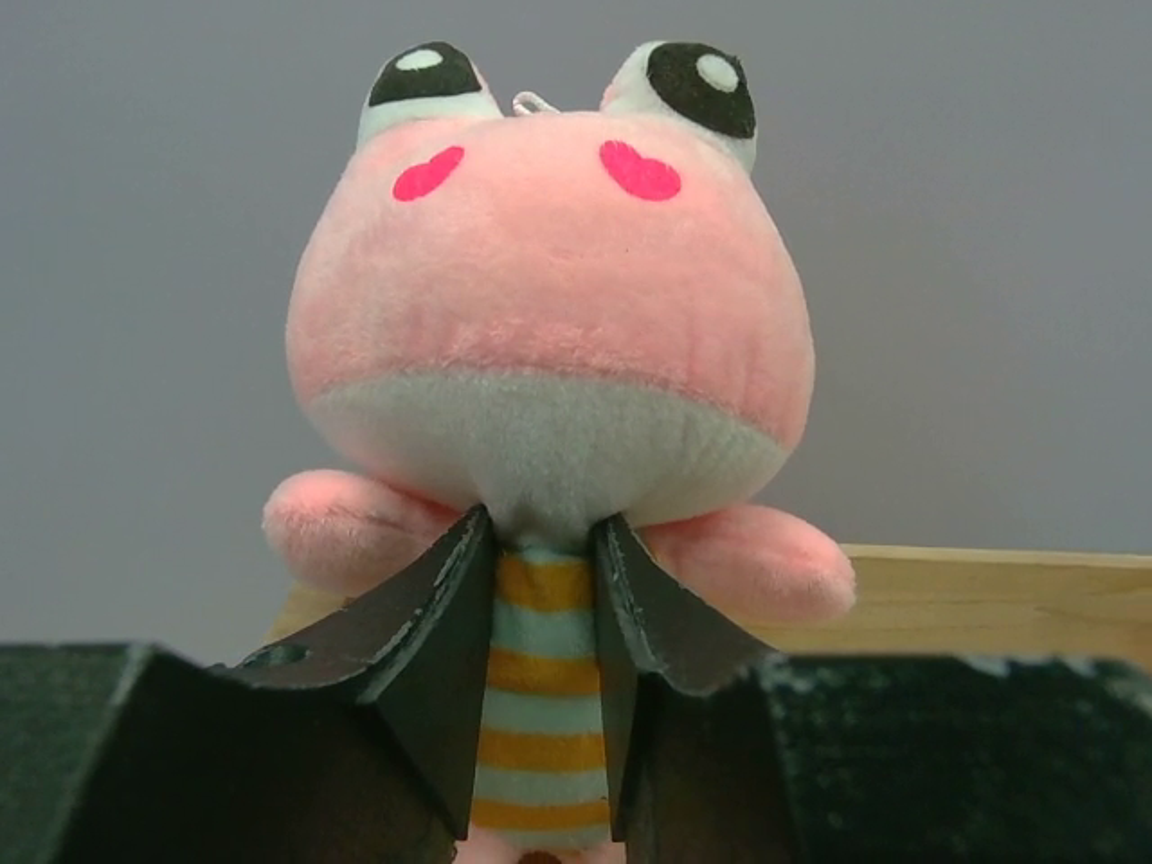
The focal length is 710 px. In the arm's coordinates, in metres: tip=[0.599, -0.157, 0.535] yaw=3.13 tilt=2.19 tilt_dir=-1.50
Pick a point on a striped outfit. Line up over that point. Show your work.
Striped outfit: pixel (542, 782)
Spot straight below the gripper: (548, 521)
Offset right in the picture ≈ 0.005 m
Offset up in the picture ≈ -0.028 m
Picture right, in the arm's axes = (cos(yaw), sin(yaw)) = (cos(3.13), sin(3.13)) = (-1.000, 0.012)
Picture up, in the arm's axes = (-sin(yaw), cos(yaw)) = (-0.012, -1.000)
Move = offset right × picture right + offset up × picture up = 0.005 × (-1.000, 0.012) + (-0.028) × (-0.012, -1.000) = (-0.005, 0.028) m
Target = tip + move = (0.599, -0.157) + (-0.005, 0.028) = (0.594, -0.129) m
Distance to move = √((-0.005)² + 0.028²) = 0.028 m
Lined up before moving (within 0.02 m)? 0.028 ≥ 0.02, so no
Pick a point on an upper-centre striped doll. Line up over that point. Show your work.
Upper-centre striped doll: pixel (549, 315)
Spot straight below the gripper: (548, 521)
Offset right in the picture ≈ -0.004 m
Offset up in the picture ≈ -0.018 m, after correcting for the viewing angle (in raw pixels, the point is above the landing spot)
Picture right, in the arm's axes = (cos(yaw), sin(yaw)) = (cos(3.13), sin(3.13)) = (-1.000, 0.012)
Picture up, in the arm's axes = (-sin(yaw), cos(yaw)) = (-0.012, -1.000)
Move = offset right × picture right + offset up × picture up = -0.004 × (-1.000, 0.012) + (-0.018) × (-0.012, -1.000) = (0.004, 0.018) m
Target = tip + move = (0.599, -0.157) + (0.004, 0.018) = (0.603, -0.139) m
Distance to move = √(0.004² + 0.018²) = 0.018 m
Lined up before moving (within 0.02 m)? 0.018 < 0.02, so yes
